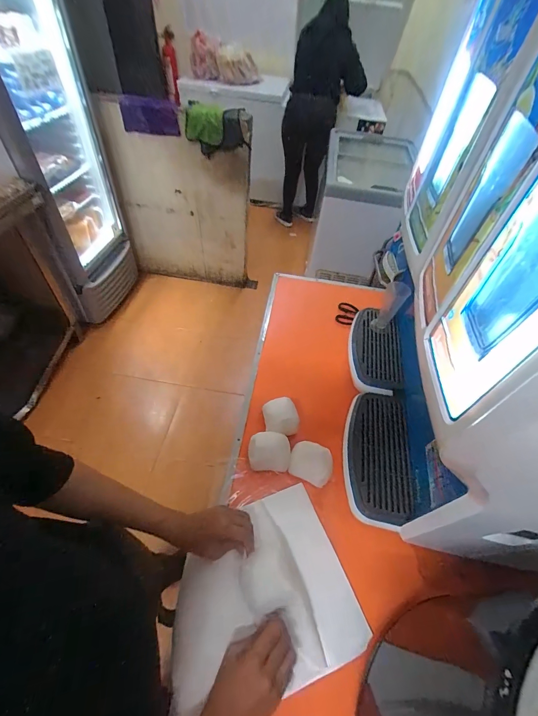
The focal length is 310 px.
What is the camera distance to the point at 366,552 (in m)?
0.571

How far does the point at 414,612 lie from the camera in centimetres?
46.2

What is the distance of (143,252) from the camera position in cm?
213.6

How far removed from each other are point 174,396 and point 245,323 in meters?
0.624

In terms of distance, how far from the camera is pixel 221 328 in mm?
2045

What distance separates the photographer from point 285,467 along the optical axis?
62.6cm

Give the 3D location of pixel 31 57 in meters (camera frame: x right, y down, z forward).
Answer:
(-0.876, -1.109, 1.158)

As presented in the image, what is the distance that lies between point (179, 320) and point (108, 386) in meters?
0.613

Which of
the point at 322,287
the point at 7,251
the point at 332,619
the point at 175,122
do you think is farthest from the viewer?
the point at 175,122

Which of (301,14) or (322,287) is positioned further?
(301,14)

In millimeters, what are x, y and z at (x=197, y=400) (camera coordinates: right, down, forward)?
(-390, 233, 1709)

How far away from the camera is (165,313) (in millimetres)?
2089

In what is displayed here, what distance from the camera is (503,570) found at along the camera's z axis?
50.0 cm

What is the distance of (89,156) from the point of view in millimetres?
1665

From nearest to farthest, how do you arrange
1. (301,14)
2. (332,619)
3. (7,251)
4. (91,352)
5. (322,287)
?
(332,619), (322,287), (7,251), (91,352), (301,14)

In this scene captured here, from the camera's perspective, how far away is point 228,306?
82.41 inches

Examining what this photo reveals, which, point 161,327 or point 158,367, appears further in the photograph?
point 161,327

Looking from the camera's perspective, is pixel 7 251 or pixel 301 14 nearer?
pixel 7 251

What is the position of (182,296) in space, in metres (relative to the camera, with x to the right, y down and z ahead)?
(-0.595, -0.421, 2.152)

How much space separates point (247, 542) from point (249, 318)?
1.601 m

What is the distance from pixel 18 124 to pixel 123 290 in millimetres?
928

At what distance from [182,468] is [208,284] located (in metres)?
1.307

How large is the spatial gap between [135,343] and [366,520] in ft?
5.695
